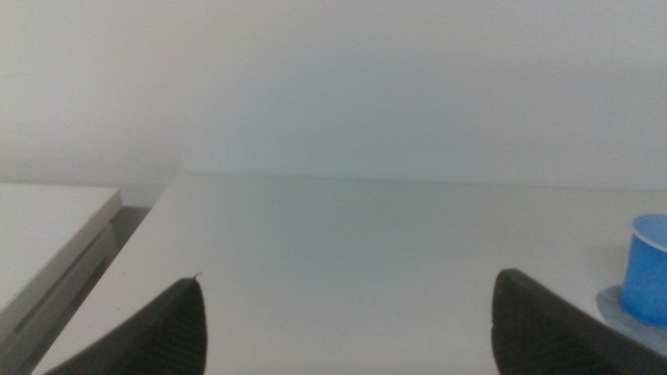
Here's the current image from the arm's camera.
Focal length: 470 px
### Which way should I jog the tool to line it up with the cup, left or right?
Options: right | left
right

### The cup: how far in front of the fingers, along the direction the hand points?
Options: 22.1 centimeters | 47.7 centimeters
22.1 centimeters

